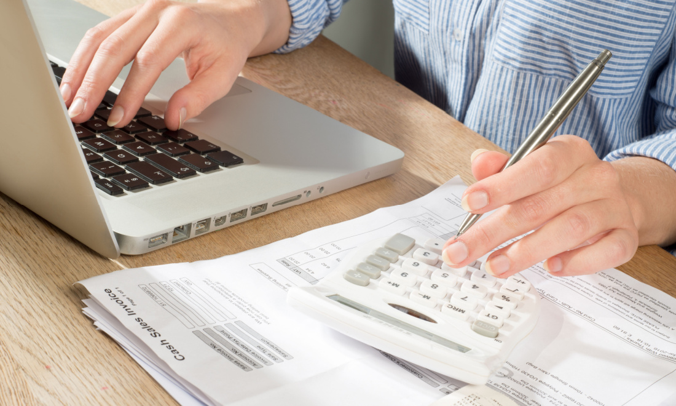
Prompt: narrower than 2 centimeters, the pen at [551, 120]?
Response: Yep

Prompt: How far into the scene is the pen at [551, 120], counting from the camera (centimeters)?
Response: 51.8 centimeters

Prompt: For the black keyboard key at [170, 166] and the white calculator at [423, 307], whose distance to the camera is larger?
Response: The black keyboard key

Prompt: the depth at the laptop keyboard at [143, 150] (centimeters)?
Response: 53.8 centimeters

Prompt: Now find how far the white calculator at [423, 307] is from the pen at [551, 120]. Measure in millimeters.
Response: 145 millimeters

